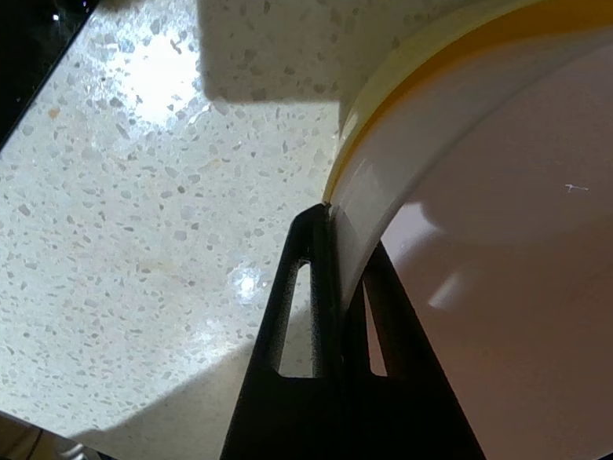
What's the camera depth reading for the point at (1, 380)? (Unit: cm) Digits only.

23.0

From the point at (67, 313), how far is the point at (527, 181)? (Unit: cm) Digits only.

18.6

Please compute the straight-line distance between the point at (73, 180) and the point at (151, 122). (Unit: cm) Digits only.

3.7

Where along the depth axis is the point at (67, 313), counting from the camera? (Unit: cm) Digits only.

21.2

Depth to the point at (281, 144), please. (Unit: cm) Digits only.

18.3

The point at (281, 144) is how far from the point at (1, 380)? (Unit: cm) Digits only.

17.6

For this image, determine the depth of the point at (73, 180). (Unit: cm) Digits only.

17.9

